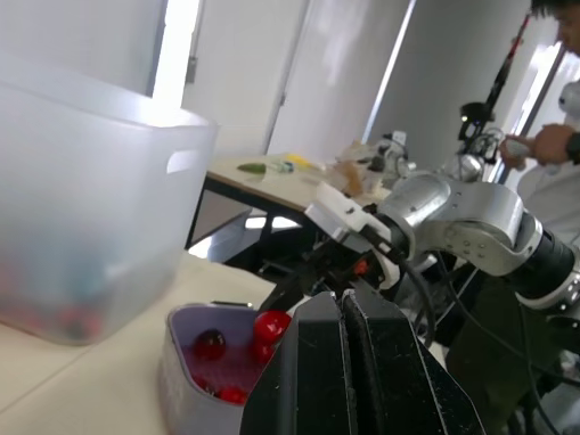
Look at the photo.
The cherry @ column 209, row 349: how wide? Reply in plain English.

roughly 3.0 cm

please estimate depth for the cherry @ column 209, row 349
Reply in plain English.

It's about 42.3 cm away.

